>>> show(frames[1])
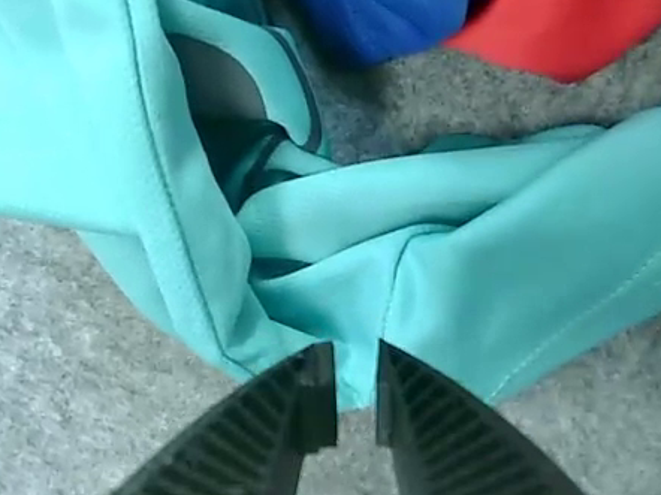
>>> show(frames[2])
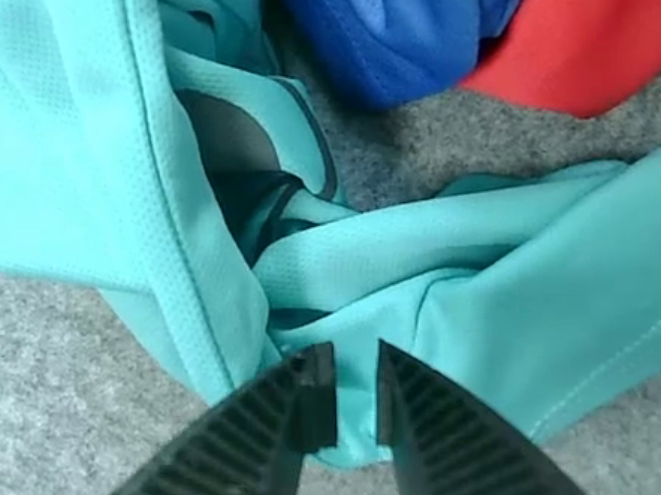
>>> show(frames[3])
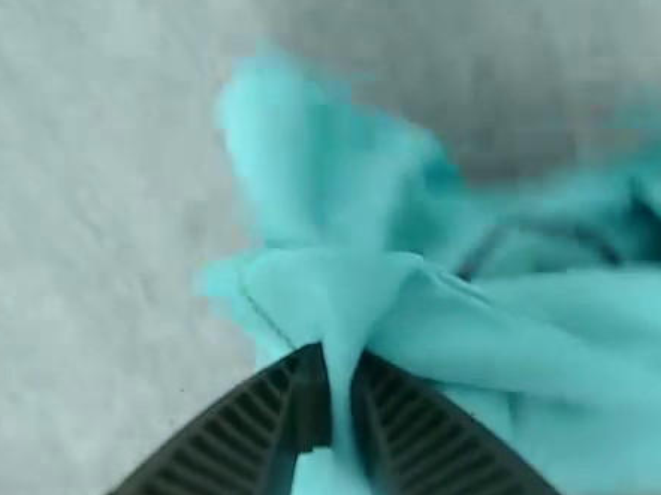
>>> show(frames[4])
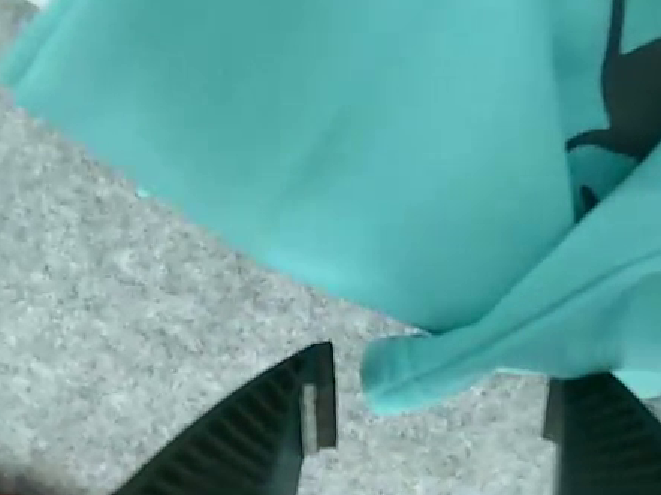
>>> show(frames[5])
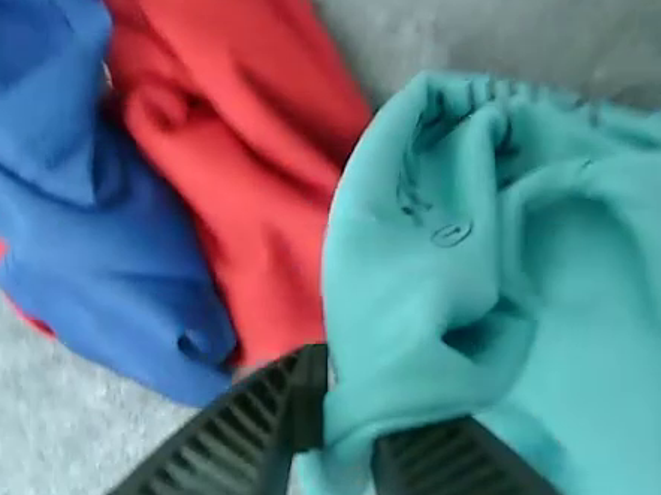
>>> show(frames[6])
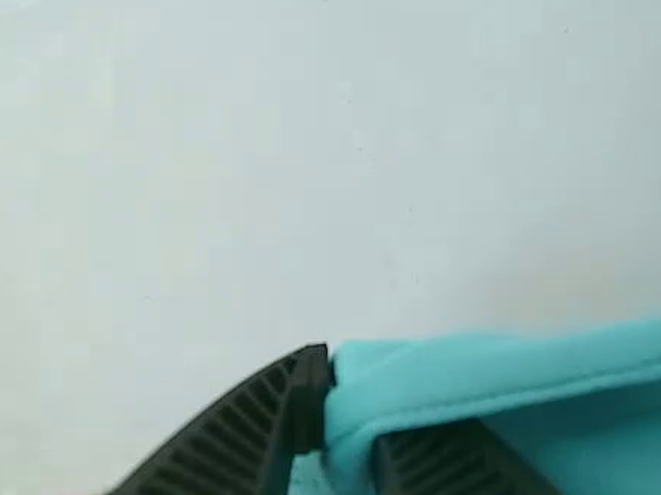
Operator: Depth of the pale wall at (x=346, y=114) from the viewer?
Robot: roughly 51.0 centimetres
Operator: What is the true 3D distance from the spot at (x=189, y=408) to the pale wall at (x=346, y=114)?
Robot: roughly 30.1 centimetres
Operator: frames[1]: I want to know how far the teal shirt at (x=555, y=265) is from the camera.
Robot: roughly 16.0 centimetres
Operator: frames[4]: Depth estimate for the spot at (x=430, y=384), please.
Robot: roughly 12.0 centimetres
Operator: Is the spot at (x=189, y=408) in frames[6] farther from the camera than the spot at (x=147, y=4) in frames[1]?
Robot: yes
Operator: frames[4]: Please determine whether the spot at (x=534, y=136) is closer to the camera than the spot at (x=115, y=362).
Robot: yes
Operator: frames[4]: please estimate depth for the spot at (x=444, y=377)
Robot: roughly 11.7 centimetres
